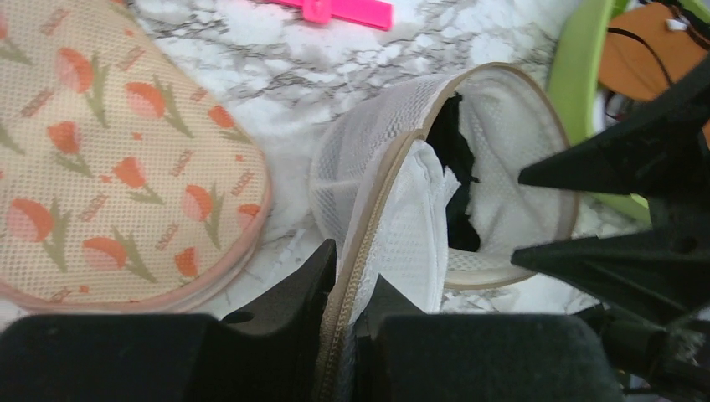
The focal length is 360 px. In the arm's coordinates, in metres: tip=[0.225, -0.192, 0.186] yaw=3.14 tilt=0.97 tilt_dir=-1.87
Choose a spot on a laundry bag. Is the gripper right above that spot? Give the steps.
Laundry bag: pixel (136, 194)
Where the gripper would land: (266, 234)
Error right in the image ≈ -0.096 m
Error up in the image ≈ 0.031 m
Image right, in the arm's axes = (cos(yaw), sin(yaw)) = (cos(3.14), sin(3.14)) = (-1.000, 0.002)
Image up, in the arm's axes = (-sin(yaw), cos(yaw)) = (-0.002, -1.000)
Move = error right * image right + error up * image up = -0.096 * (-1.000, 0.002) + 0.031 * (-0.002, -1.000) = (0.096, -0.031) m
New position = tip + move = (0.225, -0.192) + (0.096, -0.031) = (0.321, -0.223) m
Length of the move = sqrt(0.096^2 + (-0.031)^2) = 0.101 m
Lined up (within 0.02 m)? 0.101 >= 0.02, so no
